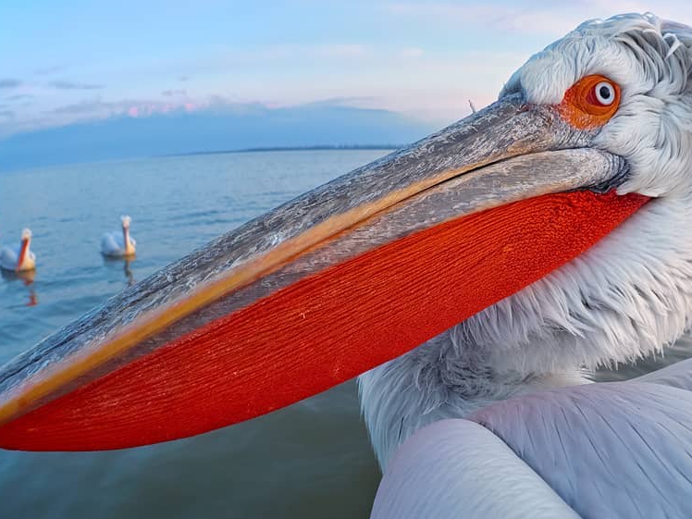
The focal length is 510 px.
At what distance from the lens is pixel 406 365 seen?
5.64 feet

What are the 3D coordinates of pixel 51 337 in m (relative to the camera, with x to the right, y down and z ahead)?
(-0.73, 0.19, 1.32)

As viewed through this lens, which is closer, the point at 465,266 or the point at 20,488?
the point at 465,266

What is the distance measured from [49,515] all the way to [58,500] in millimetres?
108

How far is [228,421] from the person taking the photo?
54.3 inches

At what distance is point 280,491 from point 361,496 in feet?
1.45

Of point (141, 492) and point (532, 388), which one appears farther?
point (141, 492)

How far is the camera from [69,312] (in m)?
6.28

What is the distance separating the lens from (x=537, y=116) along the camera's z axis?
1.45m

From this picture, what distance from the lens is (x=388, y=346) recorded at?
4.59ft

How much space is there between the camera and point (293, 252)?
1217mm

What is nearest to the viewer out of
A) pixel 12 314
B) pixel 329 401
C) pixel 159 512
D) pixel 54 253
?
pixel 159 512

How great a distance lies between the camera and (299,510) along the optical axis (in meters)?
2.61

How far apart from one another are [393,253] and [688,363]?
4.12ft

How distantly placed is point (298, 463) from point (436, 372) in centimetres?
165

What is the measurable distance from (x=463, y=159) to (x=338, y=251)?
435mm

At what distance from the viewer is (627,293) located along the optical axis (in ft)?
4.79

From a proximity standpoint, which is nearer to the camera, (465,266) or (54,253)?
(465,266)

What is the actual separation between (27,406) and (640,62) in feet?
5.90

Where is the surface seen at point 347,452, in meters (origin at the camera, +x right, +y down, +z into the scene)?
(0.01, 1.17, 3.05)

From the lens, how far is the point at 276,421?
3.41m

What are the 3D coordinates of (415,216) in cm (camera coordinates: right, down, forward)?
(18, -11, 129)

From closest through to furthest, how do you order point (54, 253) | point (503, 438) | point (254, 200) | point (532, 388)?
point (503, 438), point (532, 388), point (54, 253), point (254, 200)
